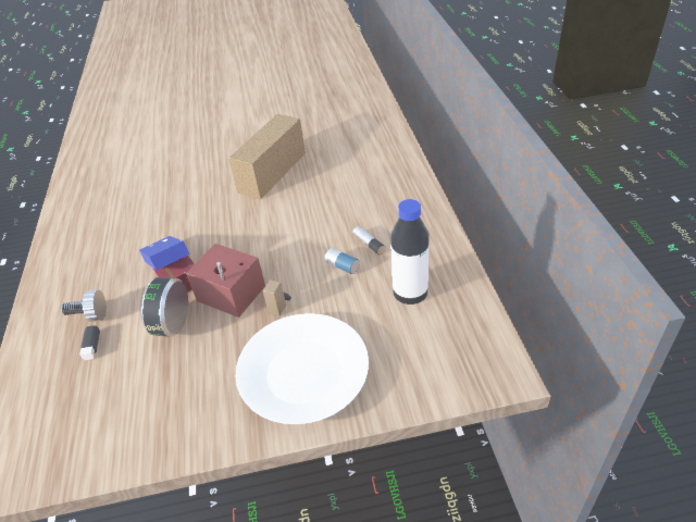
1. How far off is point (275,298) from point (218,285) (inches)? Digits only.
3.4
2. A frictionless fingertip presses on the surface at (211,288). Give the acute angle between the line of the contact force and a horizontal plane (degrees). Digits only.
1
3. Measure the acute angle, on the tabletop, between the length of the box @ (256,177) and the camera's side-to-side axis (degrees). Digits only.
62
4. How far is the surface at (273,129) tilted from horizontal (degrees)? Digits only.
0
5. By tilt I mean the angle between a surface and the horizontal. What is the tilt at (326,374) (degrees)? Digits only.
0
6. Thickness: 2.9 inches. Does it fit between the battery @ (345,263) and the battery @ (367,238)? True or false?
false
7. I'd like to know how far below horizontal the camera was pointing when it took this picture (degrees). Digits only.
44
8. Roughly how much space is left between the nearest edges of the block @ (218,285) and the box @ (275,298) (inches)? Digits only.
1.4
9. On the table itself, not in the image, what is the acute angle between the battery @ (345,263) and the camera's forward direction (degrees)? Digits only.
50
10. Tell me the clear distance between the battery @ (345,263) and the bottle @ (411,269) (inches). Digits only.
2.7
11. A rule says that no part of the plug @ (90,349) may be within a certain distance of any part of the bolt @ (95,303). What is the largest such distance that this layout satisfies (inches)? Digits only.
0.5
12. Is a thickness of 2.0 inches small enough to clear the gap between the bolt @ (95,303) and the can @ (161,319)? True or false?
true
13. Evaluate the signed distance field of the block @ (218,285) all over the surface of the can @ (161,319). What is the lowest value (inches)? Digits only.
0.4
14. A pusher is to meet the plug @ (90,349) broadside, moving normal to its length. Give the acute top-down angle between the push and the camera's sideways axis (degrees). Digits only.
5
